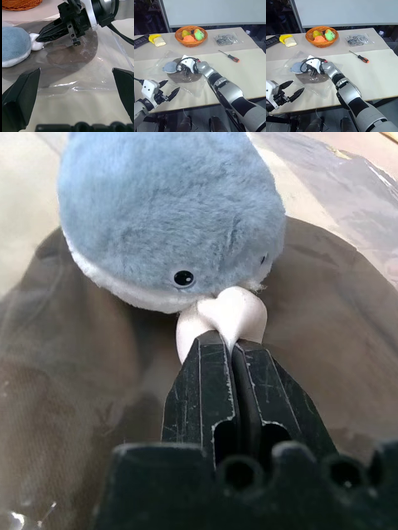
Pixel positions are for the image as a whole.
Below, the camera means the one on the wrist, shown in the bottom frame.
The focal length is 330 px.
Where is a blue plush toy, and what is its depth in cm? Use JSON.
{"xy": [166, 216], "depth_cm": 9.4}
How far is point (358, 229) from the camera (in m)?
0.222
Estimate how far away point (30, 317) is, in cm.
12.3
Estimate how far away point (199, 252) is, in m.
0.098
